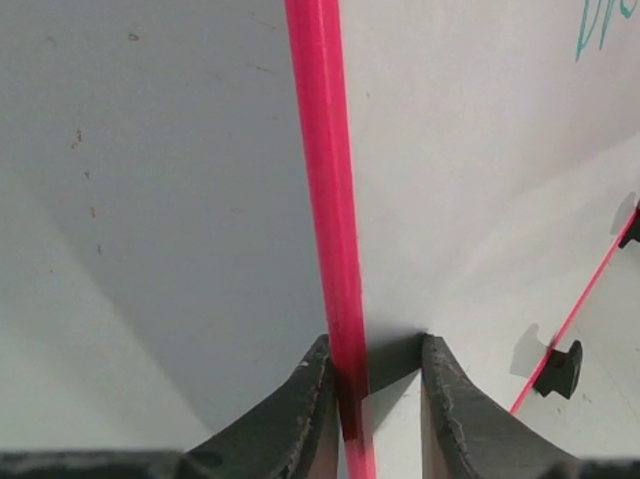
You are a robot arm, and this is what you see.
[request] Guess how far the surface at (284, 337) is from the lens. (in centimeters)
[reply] 24.7 centimeters
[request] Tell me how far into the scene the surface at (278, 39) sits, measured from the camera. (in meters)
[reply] 0.309 meters
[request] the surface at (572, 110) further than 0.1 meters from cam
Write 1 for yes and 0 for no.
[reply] 1
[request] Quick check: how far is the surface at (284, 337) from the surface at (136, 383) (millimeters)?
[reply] 61 millimeters
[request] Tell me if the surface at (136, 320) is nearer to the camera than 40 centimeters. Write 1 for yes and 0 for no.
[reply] 1
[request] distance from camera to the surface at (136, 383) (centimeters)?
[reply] 21.4 centimeters
